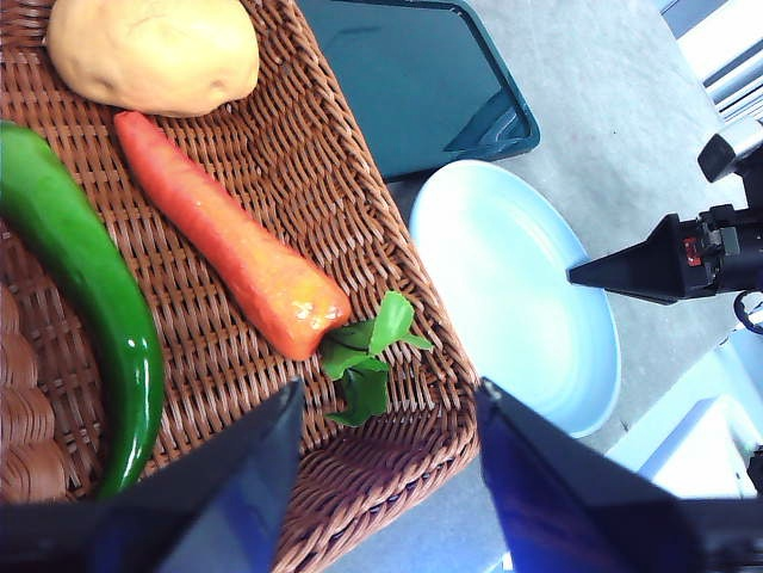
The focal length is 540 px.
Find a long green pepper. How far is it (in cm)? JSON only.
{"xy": [84, 288], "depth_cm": 20.7}
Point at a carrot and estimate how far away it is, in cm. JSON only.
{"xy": [228, 245], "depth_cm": 24.6}
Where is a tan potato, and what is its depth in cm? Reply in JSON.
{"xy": [156, 54], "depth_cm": 23.7}
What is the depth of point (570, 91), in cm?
59.7
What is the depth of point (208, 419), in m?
0.240
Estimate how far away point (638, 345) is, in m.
0.476
